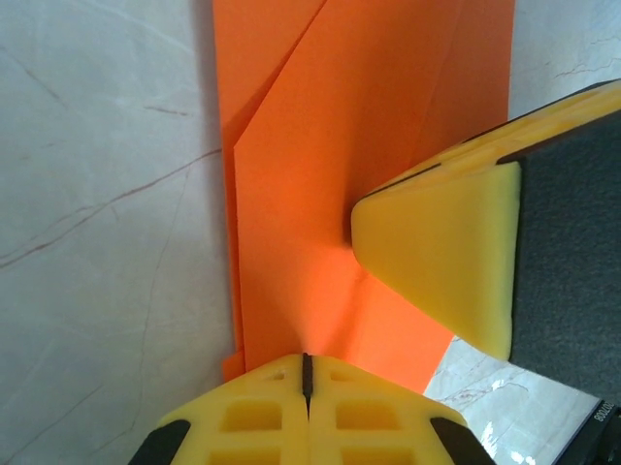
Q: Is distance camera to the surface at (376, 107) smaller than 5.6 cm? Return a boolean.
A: false
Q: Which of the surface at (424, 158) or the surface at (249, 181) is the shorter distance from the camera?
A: surface at (249, 181)
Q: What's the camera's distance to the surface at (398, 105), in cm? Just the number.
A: 9.2
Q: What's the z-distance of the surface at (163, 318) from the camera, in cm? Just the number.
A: 7.1
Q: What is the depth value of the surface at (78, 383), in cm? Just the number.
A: 6.5
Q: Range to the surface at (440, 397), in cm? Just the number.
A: 14.4
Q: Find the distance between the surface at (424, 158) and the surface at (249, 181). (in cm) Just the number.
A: 5.4
